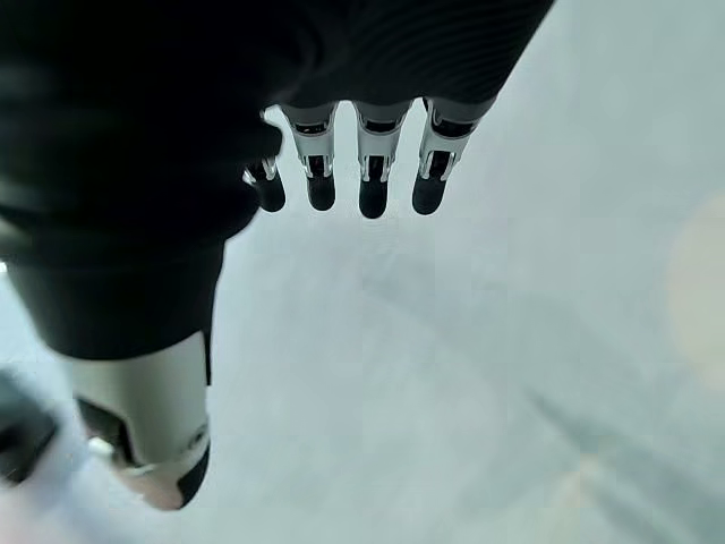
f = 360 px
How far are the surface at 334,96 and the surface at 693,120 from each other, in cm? 29.4 cm
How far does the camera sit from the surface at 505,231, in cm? 24.4 cm
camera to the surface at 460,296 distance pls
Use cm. 24.5 cm
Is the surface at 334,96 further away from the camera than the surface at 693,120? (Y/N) N
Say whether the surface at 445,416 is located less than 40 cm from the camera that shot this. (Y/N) Y
